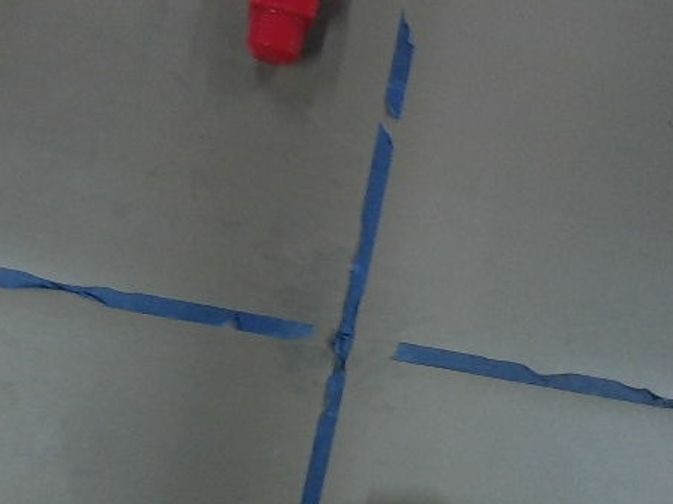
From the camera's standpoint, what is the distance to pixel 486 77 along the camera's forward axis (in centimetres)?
37.3

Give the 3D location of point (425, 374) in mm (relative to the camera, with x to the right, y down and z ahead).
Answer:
(48, 66, 375)

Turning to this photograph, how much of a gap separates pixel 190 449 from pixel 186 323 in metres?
0.067

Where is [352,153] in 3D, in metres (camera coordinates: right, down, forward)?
(0.008, -0.051, 0.364)

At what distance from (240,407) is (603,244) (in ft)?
0.702

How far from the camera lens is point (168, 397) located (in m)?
0.354

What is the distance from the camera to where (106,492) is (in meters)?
0.350

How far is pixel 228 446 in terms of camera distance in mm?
359

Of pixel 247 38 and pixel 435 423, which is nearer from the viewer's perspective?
pixel 247 38

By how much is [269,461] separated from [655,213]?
0.812 feet

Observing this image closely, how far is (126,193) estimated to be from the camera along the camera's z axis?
0.347 m

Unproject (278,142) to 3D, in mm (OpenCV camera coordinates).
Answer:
(-30, -56, 358)

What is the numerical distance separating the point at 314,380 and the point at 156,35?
19.4cm

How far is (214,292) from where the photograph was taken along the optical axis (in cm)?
35.5

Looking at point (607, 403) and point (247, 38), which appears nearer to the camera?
point (247, 38)

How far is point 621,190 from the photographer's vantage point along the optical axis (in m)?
0.387

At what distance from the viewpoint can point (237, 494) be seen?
0.361 metres

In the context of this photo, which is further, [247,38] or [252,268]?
[252,268]

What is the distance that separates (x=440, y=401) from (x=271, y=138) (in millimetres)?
166

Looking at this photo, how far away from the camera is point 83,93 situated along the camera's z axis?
34.2cm

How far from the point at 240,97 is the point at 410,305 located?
13.9 centimetres
